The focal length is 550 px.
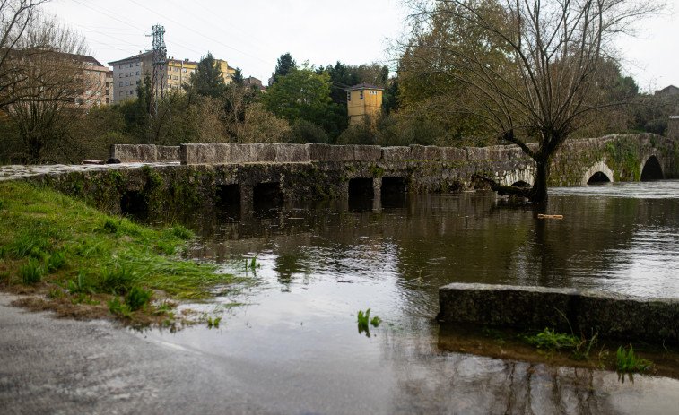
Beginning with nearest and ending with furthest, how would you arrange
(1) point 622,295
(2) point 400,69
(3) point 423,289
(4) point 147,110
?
(1) point 622,295
(3) point 423,289
(2) point 400,69
(4) point 147,110

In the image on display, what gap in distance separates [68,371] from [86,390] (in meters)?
0.23

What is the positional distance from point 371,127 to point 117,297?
1786 inches

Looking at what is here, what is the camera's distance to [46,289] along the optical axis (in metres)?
3.72

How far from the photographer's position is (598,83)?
1359 centimetres

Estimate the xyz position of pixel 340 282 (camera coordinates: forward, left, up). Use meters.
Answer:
(4.78, -0.01, -0.66)

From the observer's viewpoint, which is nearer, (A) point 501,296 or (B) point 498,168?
(A) point 501,296

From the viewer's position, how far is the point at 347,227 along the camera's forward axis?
868 cm

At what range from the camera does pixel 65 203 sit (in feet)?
23.9

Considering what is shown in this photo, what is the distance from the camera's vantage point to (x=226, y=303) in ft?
12.8

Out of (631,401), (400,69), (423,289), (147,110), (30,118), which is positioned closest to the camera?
(631,401)

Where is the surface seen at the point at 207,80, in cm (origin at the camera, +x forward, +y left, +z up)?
(6153, 1479, 1428)

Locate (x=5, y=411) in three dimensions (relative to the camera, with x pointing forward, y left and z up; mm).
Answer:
(2074, 1262, -773)

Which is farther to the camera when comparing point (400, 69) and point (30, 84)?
point (30, 84)

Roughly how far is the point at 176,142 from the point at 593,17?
2764 centimetres

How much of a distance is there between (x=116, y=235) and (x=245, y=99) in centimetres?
3445

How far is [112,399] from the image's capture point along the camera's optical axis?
2.24 metres

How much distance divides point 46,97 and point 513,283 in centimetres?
2180

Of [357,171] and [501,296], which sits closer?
[501,296]

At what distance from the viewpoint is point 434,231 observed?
822 cm

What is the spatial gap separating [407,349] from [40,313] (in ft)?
7.07

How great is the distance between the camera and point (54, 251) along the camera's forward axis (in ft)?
14.8

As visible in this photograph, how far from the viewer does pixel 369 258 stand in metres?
5.98
